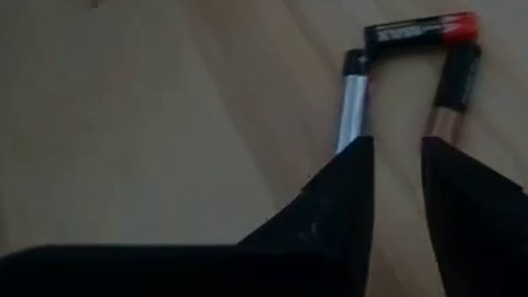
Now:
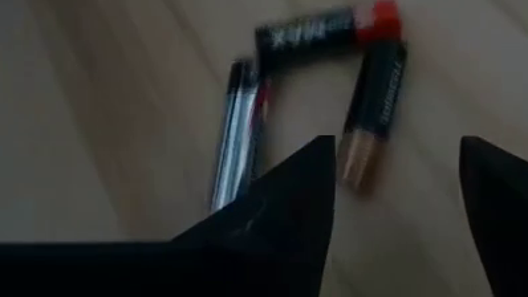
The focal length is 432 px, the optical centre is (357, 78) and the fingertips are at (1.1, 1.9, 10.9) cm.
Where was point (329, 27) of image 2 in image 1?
[424, 30]
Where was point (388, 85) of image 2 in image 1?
[466, 76]
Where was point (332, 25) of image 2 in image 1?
[426, 29]
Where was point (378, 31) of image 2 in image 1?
[460, 36]
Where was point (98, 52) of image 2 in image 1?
[234, 39]
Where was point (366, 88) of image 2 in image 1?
[449, 78]
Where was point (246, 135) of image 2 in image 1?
[359, 108]
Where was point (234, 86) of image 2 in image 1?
[347, 69]
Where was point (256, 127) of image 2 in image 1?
[366, 101]
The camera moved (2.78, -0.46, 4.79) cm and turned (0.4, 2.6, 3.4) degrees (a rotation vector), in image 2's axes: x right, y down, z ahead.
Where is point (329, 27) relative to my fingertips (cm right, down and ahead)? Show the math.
Same point in image 1: (424, 30)
Lens distortion: small
Without the rotation = (424, 30) rotated by (-0.4, -2.6, -3.4) degrees = (401, 30)
Parallax in x = 401 - 329 = 72 px
Pixels from centre = 401 - 357 = 44 px
Depth = (focal length · move right - pixels from centre · move ahead) / parallax = (432 · 2.78 - 44 · 4.79) / 72 = (1200.96 - 210.76) / 72 = 990.2 / 72 = 13.8 cm
Right of the camera = (x - centre x) · depth / focal length = (329 - 357) · 13.8 / 432 = -0.9 cm
Down from the camera = (y - centre y) · depth / focal length = (27 - 78) · 13.8 / 432 = -1.6 cm
From the fingertips = (right, down, depth) - fingertips = (-0.9, -1.6, 13.8) - (1.1, 1.9, 10.9) = (-2.0, -3.5, 2.9) cm
Between the fingers? no
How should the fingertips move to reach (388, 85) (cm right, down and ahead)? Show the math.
Same point in image 1: (466, 76)
Lens distortion: small
Without the rotation = (466, 76) rotated by (-0.4, -2.6, -3.4) degrees = (445, 73)
Parallax in x = 445 - 388 = 57 px
Pixels from centre = 445 - 357 = 88 px
Depth = (focal length · move right - pixels from centre · move ahead) / parallax = (432 · 2.78 - 88 · 4.79) / 57 = (1200.96 - 421.52) / 57 = 779.44 / 57 = 13.7 cm
Right of the camera = (x - centre x) · depth / focal length = (388 - 357) · 13.7 / 432 = 1.0 cm
Down from the camera = (y - centre y) · depth / focal length = (85 - 78) · 13.7 / 432 = 0.2 cm
From the fingertips = (right, down, depth) - fingertips = (1.0, 0.2, 13.7) - (1.1, 1.9, 10.9) = (-0.1, -1.7, 2.8) cm
Between the fingers? no
